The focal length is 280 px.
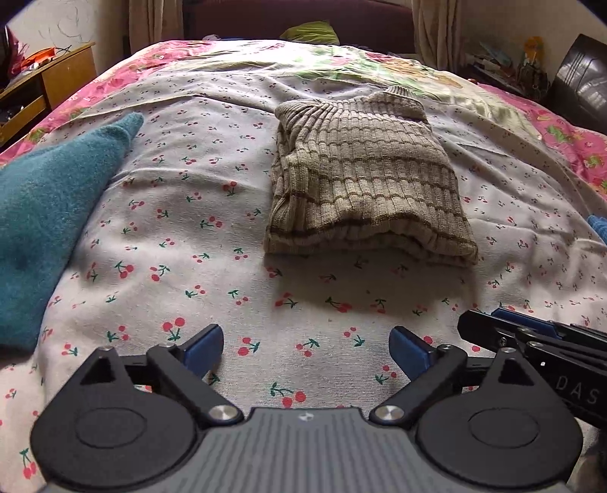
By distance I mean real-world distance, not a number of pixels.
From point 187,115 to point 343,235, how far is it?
0.289m

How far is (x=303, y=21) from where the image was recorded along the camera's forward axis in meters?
1.424

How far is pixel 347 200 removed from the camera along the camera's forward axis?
0.203 m

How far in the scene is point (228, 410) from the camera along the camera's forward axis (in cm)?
6.0

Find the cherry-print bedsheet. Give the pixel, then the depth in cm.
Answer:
(235, 212), 24.2 cm

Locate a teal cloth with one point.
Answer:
(49, 212)

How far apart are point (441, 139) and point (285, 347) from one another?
1.204ft

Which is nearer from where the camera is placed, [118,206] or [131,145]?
[118,206]

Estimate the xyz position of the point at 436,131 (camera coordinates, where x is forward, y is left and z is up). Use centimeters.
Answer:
(39.1, -21.3, 21.6)

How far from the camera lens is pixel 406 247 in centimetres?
21.3

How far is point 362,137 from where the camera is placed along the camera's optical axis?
0.255 metres

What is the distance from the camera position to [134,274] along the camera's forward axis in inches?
6.76

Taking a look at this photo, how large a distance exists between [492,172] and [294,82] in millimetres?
391

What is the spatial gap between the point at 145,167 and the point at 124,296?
16.9cm

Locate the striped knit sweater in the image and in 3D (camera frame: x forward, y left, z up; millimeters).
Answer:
[364,182], at (221, -48, 66)

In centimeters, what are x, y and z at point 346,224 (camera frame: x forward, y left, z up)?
(19.5, -2.9, 2.7)

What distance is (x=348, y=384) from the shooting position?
5.83 inches

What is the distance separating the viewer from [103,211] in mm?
219

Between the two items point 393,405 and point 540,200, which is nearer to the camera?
point 393,405

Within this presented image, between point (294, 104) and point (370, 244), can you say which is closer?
point (370, 244)
